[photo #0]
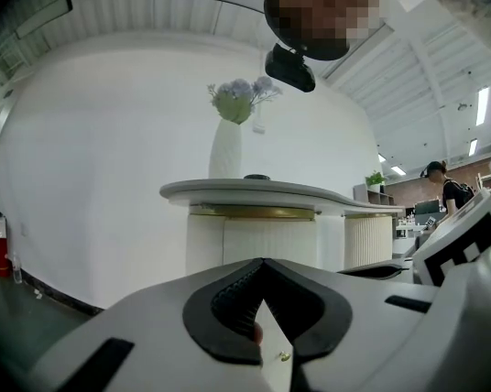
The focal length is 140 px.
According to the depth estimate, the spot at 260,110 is 94.1 cm from the camera.
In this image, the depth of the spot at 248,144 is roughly 87.4 cm.
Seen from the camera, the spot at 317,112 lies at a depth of 114.3 cm.
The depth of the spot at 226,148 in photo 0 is 31.5 cm.
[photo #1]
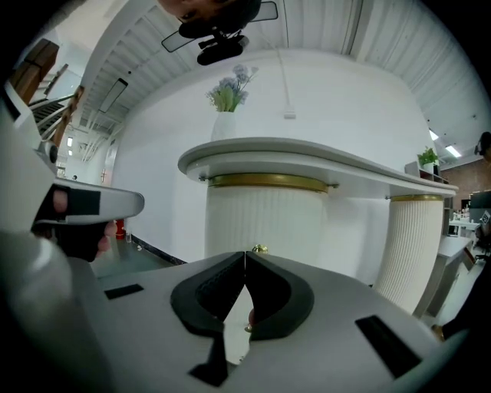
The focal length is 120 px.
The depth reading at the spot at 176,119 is 105.2 cm.
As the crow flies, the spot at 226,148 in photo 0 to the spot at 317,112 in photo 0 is 134.7 cm.
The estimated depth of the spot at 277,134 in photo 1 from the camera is 74.9 cm.
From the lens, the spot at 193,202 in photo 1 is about 89.3 cm away.
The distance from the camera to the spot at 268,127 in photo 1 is 77.1 cm.
